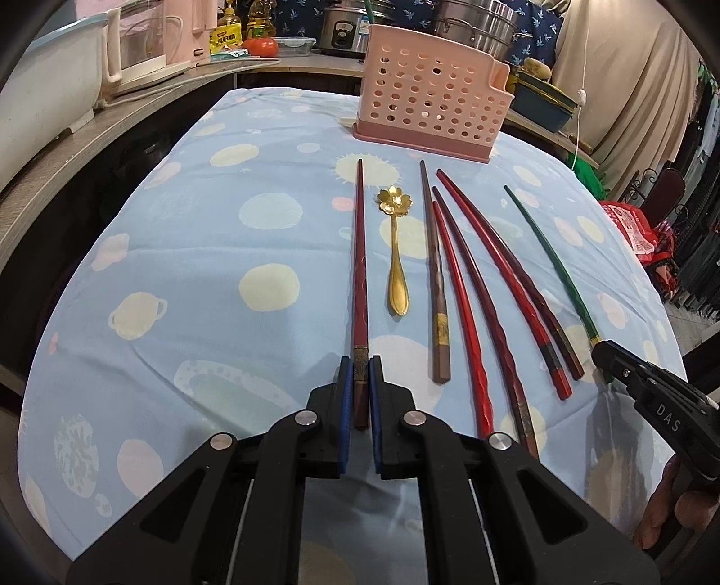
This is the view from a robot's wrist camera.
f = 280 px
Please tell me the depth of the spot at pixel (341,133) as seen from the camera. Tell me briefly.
295 millimetres, roughly.
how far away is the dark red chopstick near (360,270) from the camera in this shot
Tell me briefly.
Estimated at 166 millimetres.
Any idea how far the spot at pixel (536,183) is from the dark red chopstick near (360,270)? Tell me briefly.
Best guess: 328 millimetres.
